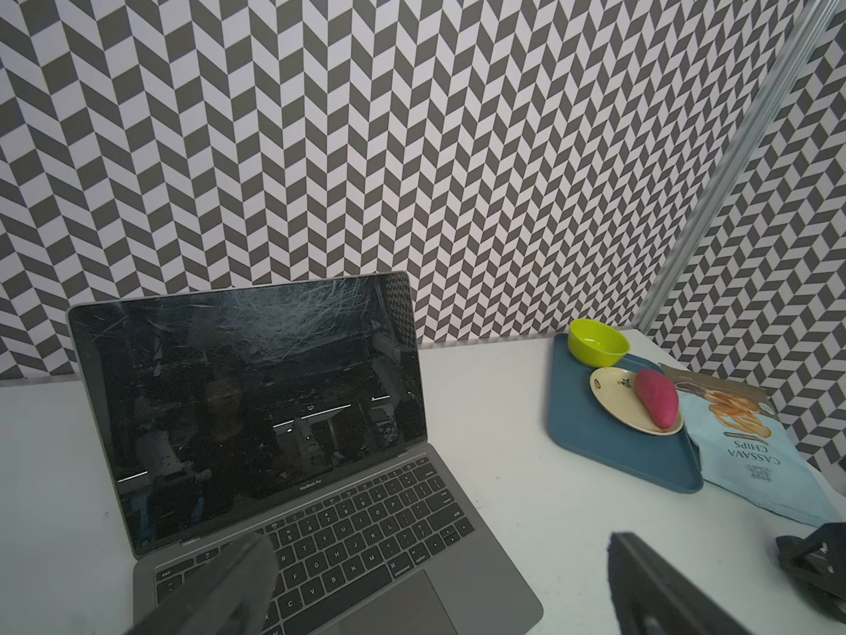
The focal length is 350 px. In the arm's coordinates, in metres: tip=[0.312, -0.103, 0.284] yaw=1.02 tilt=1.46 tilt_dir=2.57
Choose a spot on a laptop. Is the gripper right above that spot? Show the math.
Laptop: at (267, 417)
Spot straight below the gripper: below the image
Gap right in the image ≈ -0.109 m
Gap up in the image ≈ 0.203 m
Image right, in the arm's axes = (cos(yaw), sin(yaw)) = (cos(1.02), sin(1.02)) = (0.523, 0.852)
Image up, in the arm's axes = (-sin(yaw), cos(yaw)) = (-0.852, 0.523)
Move = gap right × image right + gap up × image up = -0.109 × (0.523, 0.852) + 0.203 × (-0.852, 0.523) = (-0.230, 0.013) m
Target = tip + move = (0.312, -0.103) + (-0.230, 0.013) = (0.082, -0.090) m
Length of the move = √((-0.230)² + 0.013²) = 0.230 m
Lined up (within 0.02 m)? 0.230 ≥ 0.02, so no
